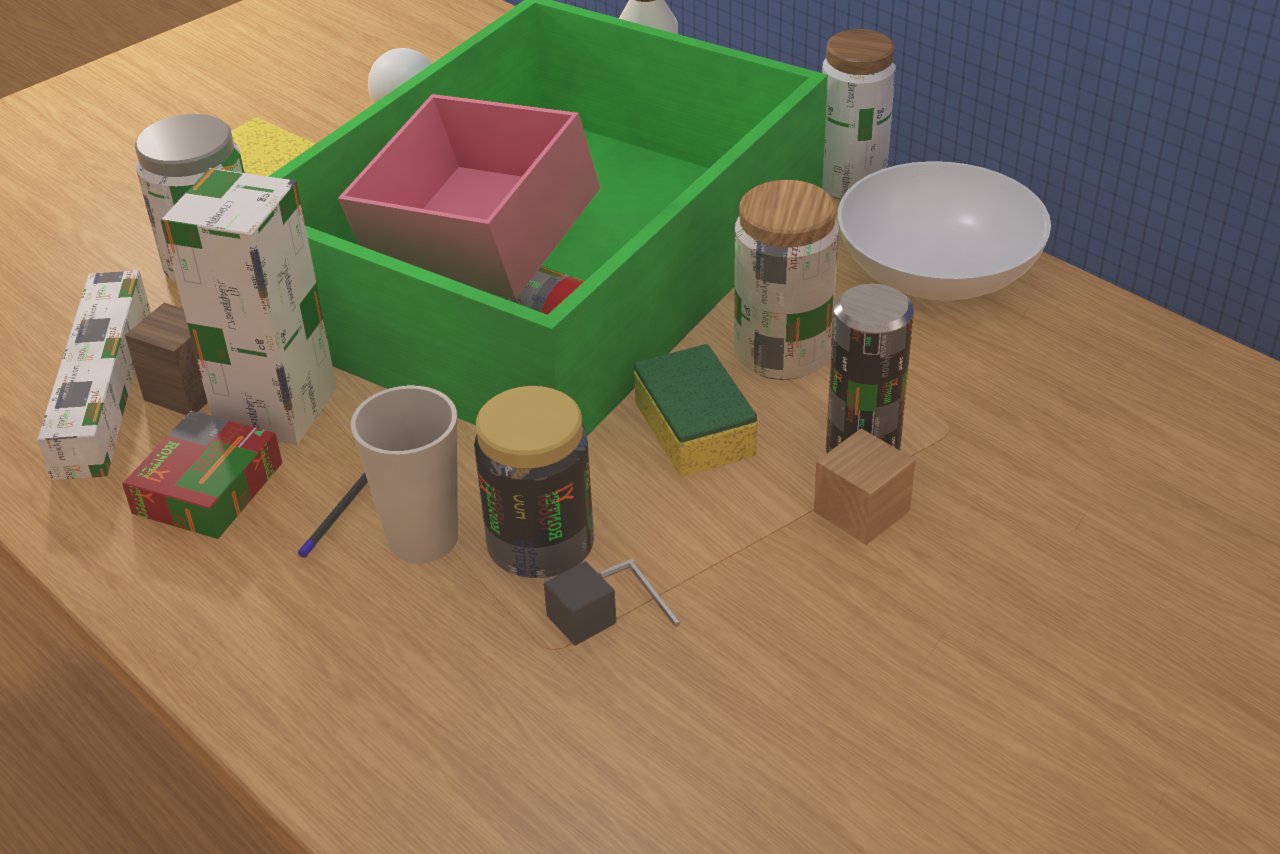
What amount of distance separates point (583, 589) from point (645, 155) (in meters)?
0.571

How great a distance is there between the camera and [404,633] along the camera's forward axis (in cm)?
106.7

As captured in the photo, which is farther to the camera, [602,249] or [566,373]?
[602,249]

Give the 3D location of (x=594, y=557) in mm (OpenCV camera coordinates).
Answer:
(-31, 88, 1112)

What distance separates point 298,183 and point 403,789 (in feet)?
1.720

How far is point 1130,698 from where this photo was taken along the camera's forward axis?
3.308 feet

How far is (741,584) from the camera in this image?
1091 millimetres

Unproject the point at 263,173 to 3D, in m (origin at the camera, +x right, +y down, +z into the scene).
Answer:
(-0.330, -0.222, 1.442)

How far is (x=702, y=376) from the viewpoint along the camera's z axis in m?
1.194

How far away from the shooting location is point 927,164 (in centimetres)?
138.5

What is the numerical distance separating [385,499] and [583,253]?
0.382m

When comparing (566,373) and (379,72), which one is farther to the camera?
(379,72)

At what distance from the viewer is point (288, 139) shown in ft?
4.870

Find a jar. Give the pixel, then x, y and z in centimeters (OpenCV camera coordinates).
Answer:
(534, 481), at (-6.6, 3.4, 103.4)

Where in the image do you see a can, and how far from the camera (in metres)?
(869, 364), 1.097 metres

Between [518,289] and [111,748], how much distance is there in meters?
0.878

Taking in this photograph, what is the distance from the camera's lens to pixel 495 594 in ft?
3.573

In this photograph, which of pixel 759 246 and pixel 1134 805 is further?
pixel 759 246

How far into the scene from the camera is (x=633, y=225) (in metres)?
1.409
